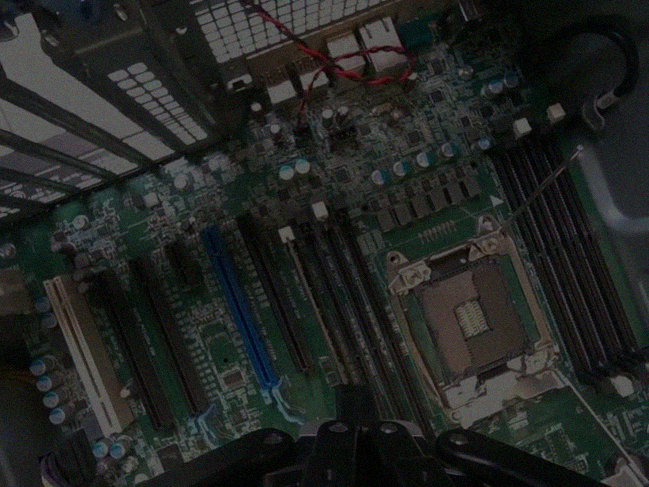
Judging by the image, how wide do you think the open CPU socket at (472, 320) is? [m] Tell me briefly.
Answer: Best guess: 0.079 metres.
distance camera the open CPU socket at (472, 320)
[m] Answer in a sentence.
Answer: Its depth is about 0.224 metres.
